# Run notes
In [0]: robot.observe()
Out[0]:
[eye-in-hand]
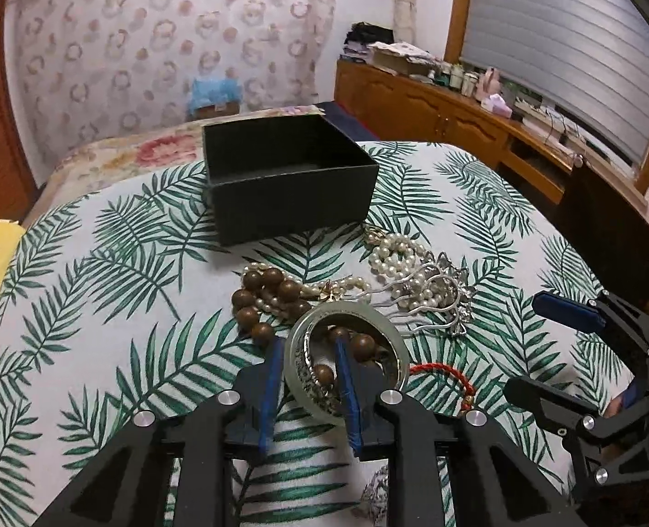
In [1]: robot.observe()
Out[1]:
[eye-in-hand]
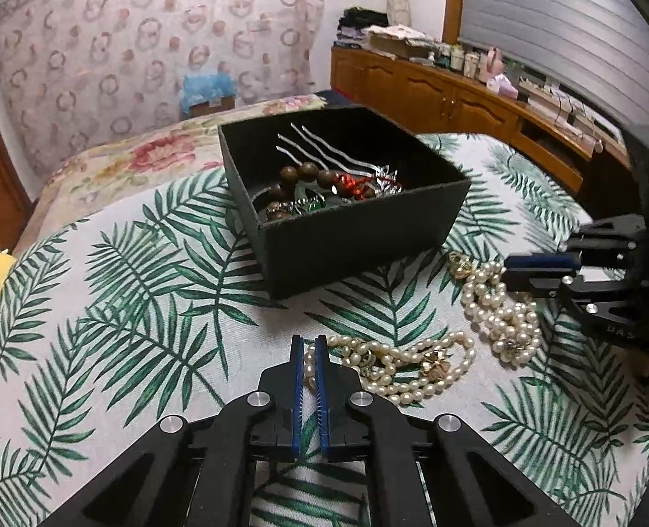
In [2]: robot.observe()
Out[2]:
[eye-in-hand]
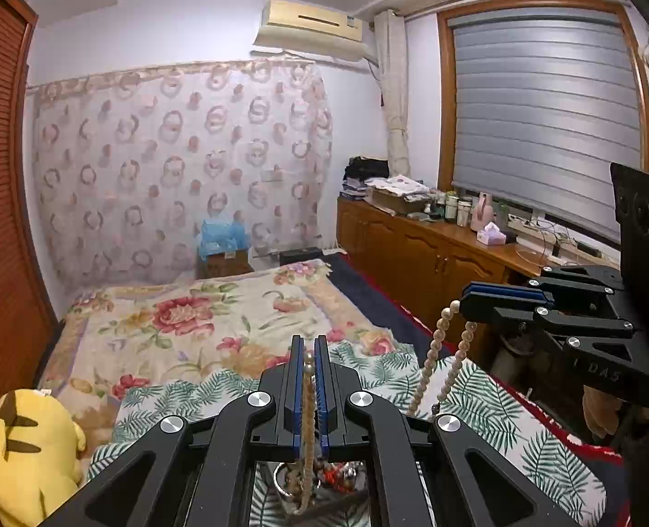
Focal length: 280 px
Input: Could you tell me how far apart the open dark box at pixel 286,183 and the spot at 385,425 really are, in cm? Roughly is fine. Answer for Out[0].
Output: I get 16 cm.
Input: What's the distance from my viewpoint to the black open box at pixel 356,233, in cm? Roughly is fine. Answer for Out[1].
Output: I'd say 14 cm.
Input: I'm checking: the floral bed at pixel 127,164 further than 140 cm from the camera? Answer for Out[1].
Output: nope
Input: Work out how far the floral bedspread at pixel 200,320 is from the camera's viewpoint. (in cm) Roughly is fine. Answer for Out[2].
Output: 103 cm or so.
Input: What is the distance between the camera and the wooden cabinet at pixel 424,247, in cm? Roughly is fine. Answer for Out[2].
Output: It's 162 cm away.
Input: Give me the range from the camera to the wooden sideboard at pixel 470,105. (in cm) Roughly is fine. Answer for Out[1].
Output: The depth is 109 cm.
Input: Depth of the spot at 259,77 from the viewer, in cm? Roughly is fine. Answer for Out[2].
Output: 169 cm from the camera.
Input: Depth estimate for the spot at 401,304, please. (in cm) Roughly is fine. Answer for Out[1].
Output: Looks like 16 cm.
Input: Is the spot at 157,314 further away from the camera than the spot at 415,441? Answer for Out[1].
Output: yep
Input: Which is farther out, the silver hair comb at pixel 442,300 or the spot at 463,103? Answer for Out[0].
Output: My answer is the spot at 463,103.
